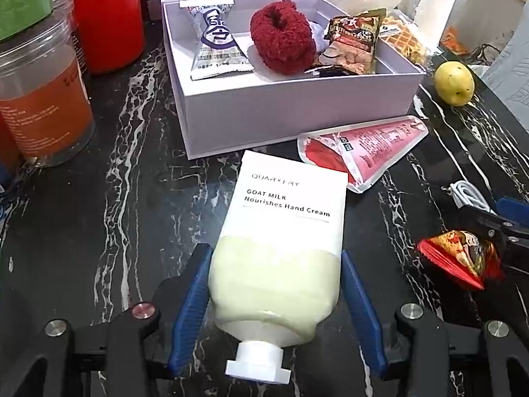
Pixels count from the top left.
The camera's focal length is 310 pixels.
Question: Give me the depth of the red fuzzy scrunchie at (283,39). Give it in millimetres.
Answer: about 288 mm

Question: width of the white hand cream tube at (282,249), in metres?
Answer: about 0.048 m

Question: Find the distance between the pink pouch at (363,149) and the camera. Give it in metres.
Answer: about 0.247 m

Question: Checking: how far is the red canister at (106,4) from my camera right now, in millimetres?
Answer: about 250 mm

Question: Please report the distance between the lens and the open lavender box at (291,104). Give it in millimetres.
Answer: about 231 mm

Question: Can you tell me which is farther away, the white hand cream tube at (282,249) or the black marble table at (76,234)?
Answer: the black marble table

